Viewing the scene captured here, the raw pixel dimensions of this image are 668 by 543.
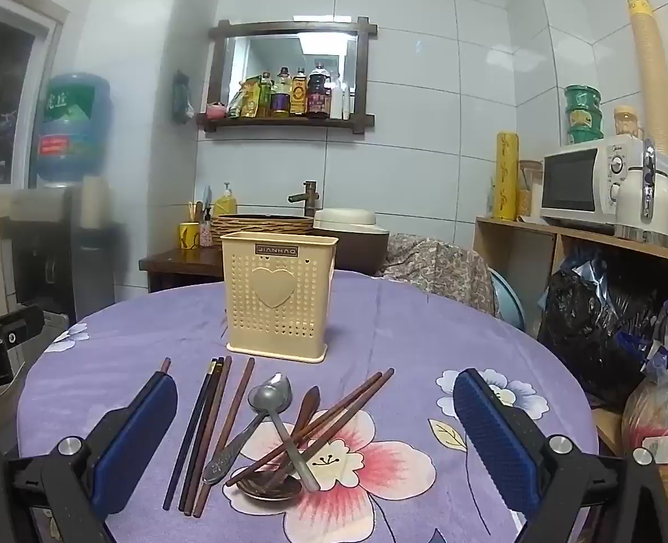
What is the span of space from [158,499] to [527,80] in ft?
5.740

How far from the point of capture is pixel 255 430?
11.10 inches

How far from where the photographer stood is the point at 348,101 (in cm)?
132.5

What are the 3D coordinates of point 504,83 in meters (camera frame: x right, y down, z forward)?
(0.830, -0.897, 1.315)

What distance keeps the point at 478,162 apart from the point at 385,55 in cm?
63.9

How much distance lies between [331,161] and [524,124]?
906 mm

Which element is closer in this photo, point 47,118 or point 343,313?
point 343,313

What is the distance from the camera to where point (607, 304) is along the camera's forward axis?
0.598 metres

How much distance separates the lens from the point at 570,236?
76.7 centimetres

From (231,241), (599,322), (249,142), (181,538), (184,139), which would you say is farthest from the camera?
(249,142)

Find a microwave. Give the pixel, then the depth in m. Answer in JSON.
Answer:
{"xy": [587, 182], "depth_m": 0.772}

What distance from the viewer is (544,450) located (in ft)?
0.208

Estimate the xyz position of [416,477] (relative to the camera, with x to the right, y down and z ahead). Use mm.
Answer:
(68, 164, 234)

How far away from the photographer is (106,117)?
95.5cm

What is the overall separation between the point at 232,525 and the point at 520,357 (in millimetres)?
443

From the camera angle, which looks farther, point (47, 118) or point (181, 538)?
point (47, 118)

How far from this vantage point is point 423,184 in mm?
1426

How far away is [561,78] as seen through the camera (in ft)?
3.126
